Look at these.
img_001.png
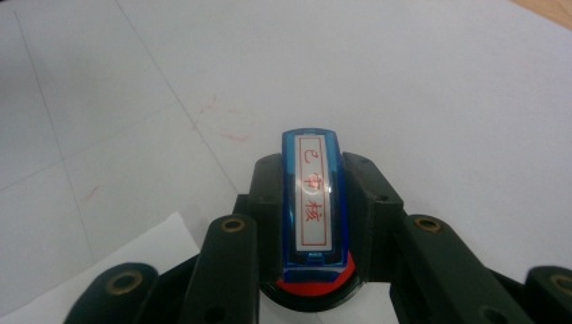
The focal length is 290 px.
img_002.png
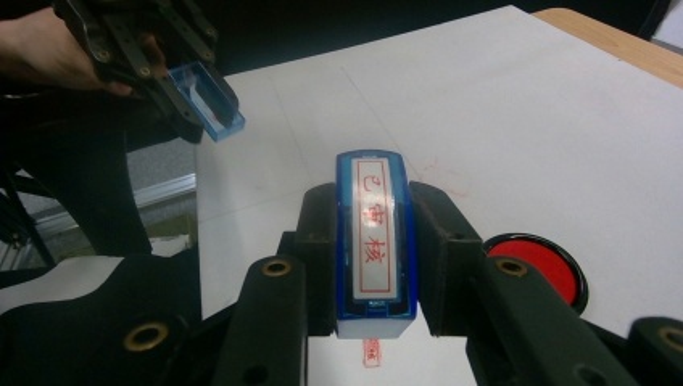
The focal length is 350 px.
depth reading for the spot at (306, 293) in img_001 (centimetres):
14
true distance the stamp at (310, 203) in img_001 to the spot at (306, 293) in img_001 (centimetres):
8
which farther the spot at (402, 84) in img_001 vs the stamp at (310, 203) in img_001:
spot at (402, 84) in img_001
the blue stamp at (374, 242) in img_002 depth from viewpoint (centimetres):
9
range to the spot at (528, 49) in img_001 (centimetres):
24
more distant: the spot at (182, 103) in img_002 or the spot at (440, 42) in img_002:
spot at (440, 42) in img_002
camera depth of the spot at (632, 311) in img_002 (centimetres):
22
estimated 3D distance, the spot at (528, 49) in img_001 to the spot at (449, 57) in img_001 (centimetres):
6
